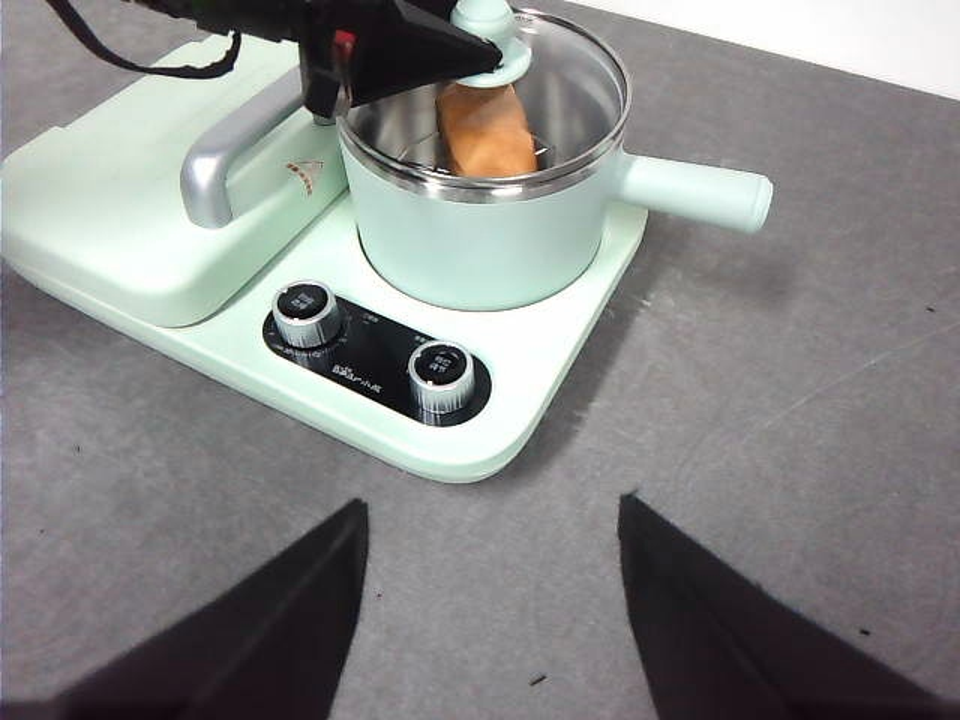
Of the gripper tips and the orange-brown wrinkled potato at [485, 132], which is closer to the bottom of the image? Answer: The gripper tips are closer to the bottom edge than the orange-brown wrinkled potato at [485, 132].
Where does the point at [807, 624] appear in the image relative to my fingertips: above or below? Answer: The point at [807, 624] appears below the fingertips in the image.
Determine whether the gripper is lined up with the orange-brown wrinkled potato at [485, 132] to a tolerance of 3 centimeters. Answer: No.
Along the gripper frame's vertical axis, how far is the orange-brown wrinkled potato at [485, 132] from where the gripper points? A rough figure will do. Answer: Go 2 inches up.
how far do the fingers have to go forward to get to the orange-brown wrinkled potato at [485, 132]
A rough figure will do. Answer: That'd be 11 inches.
